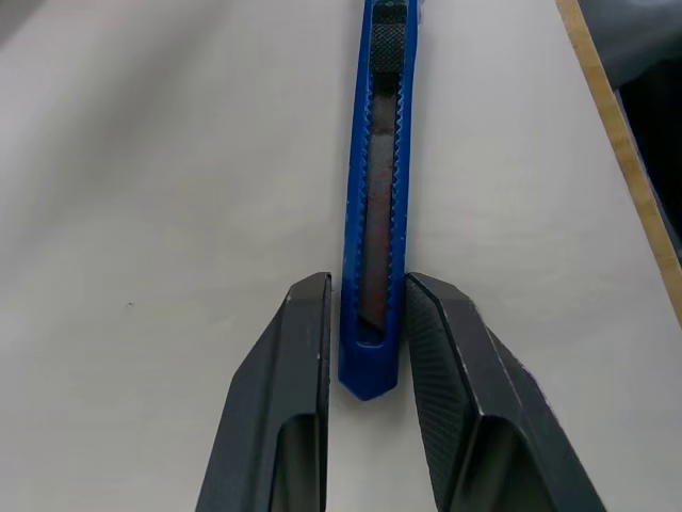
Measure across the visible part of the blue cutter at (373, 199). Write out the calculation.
Actual size ≈ 1.4 cm
Endpoints: (348, 198), (407, 201)
Size in pixels = √((407 - 348)² + (201 - 198)²) = 59 px
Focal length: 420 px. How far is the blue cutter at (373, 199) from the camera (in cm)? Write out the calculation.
Distance from the camera = focal length · actual size / size in pixels = 420 · 1.4 / 59 = 10.0 cm
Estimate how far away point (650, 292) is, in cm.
9.7
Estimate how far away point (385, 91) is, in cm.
10.1
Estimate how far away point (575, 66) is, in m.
0.104
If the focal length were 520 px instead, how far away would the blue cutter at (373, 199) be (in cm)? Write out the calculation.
Distance from the camera = focal length · actual size / size in pixels = 520 · 1.4 / 59 = 12.3 cm
